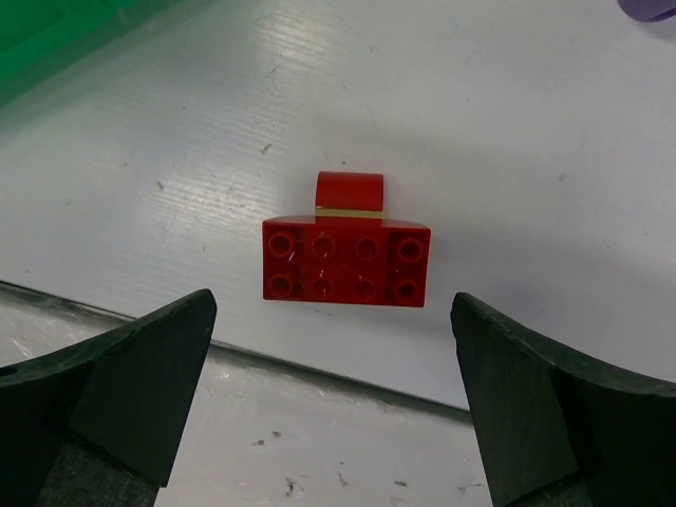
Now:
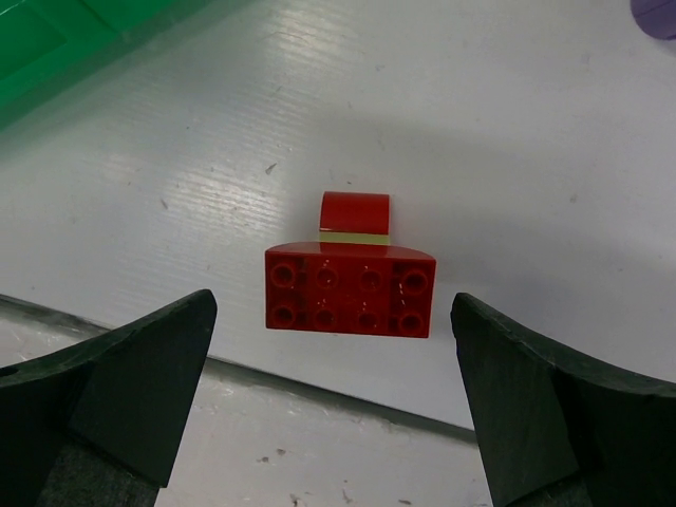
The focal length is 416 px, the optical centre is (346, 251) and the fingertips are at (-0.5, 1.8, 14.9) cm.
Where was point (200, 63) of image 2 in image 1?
[196, 44]
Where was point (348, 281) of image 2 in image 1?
[344, 250]
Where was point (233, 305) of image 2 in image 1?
[230, 287]
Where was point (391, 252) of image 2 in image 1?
[386, 223]
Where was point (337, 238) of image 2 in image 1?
[333, 213]
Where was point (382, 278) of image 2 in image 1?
[378, 246]
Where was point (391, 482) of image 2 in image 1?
[387, 463]
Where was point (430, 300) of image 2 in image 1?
[425, 268]
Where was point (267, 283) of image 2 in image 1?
[265, 253]
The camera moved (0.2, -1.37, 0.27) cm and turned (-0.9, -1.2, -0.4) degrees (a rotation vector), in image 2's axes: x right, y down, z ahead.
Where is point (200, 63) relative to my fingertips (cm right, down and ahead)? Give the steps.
Match in image 1: (196, 44)
Lens distortion: small
Corrected for the turn = (196, 44) rotated by (0.9, 1.2, 0.4) degrees = (206, 36)
Disparity in y = 36 - 63 = -27 px
Pixels from centre = 36 - 251 = -215 px
Depth = (focal length · move down - pixels from centre · move ahead) / disparity = (416 · (-1.37) - (-215) · 0.27) / (-27) = (-569.92 - (-58.05)) / (-27) = -511.87 / (-27) = 19.0 cm
Right of the camera ≈ -6.8 cm
Down from the camera ≈ -8.7 cm
Offset = (right, down, depth) - fingertips = (-6.8, -8.7, 19.0) - (-0.5, 1.8, 14.9) = (-6.3, -10.5, 4.1) cm
Between the fingers? no
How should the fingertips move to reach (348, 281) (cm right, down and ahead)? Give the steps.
Match in image 1: (344, 250)
Lens distortion: small
Corrected for the turn = (344, 250) rotated by (0.9, 1.2, 0.4) degrees = (353, 243)
Disparity in y = 243 - 281 = -38 px
Pixels from centre = 243 - 251 = -8 px
Depth = (focal length · move down - pixels from centre · move ahead) / disparity = (416 · (-1.37) - (-8) · 0.27) / (-38) = (-569.92 - (-2.16)) / (-38) = -567.76 / (-38) = 14.9 cm
Right of the camera = (x - centre x) · depth / focal length = (348 - 346) · 14.9 / 416 = 0.1 cm
Down from the camera = (y - centre y) · depth / focal length = (281 - 251) · 14.9 / 416 = 1.1 cm
Offset = (right, down, depth) - fingertips = (0.1, 1.1, 14.9) - (-0.5, 1.8, 14.9) = (0.6, -0.7, 0.0) cm
Between the fingers? maybe
